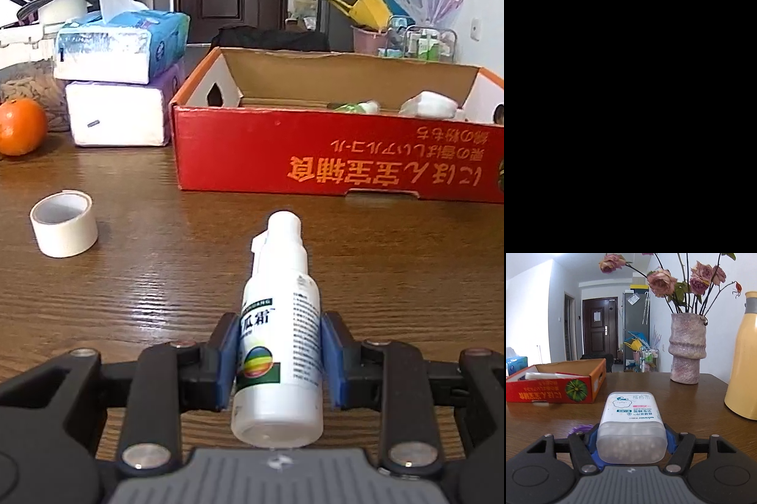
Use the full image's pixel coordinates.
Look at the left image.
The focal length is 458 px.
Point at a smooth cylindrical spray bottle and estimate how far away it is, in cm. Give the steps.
Location: (277, 341)
Endpoints: (240, 330), (320, 329)
Span in the image = √((320 - 240)² + (330 - 329)²) = 80 px
Actual span ≈ 2.4 cm
Distance from the camera = focal length · actual span / span in the image = 458 · 2.4 / 80 = 13.7 cm
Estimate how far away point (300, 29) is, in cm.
394.4
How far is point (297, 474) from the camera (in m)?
0.055
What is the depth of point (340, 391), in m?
0.099
